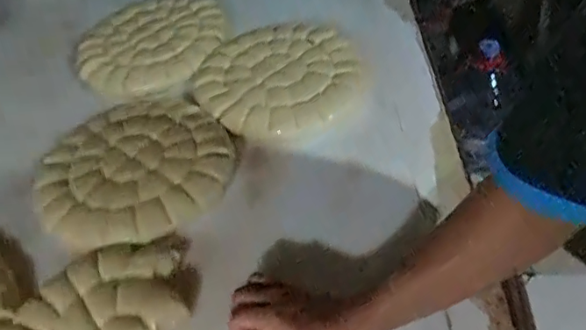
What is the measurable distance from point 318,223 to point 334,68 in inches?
9.42

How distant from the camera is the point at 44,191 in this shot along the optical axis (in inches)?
27.29

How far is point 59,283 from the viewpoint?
62.3 cm

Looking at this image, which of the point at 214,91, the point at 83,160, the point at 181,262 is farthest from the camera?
the point at 214,91

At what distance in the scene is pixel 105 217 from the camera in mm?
675

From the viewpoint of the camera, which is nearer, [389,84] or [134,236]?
[134,236]

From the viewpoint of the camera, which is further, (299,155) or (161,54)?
(161,54)

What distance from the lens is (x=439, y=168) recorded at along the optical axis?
0.722 m

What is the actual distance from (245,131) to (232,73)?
12.3 cm

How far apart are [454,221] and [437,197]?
18.8cm

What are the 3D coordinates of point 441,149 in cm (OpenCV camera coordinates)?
(19.7, -2.0, 73.2)

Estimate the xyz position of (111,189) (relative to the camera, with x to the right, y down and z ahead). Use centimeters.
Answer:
(-23.4, 3.1, 71.3)

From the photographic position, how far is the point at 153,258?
64.4 cm

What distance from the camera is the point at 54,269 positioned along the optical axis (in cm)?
66.9

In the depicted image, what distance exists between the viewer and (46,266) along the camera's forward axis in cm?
66.6

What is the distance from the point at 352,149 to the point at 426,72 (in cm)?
20.5

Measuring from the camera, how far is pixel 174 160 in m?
0.728

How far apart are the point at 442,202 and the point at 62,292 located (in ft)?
1.533

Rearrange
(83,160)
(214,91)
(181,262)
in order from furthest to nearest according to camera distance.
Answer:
(214,91)
(83,160)
(181,262)

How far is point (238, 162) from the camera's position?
0.748 meters

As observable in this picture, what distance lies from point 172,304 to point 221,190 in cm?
16.6

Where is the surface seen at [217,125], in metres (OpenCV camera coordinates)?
(-0.108, -0.057, 0.788)

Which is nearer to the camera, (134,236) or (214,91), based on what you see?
(134,236)
